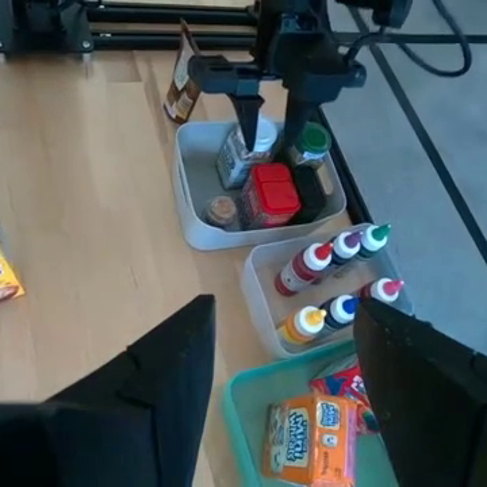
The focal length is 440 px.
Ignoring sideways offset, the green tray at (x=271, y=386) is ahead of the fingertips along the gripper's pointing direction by 0.31 m.
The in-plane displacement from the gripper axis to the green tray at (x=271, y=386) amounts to 0.01 m right and 0.27 m down.
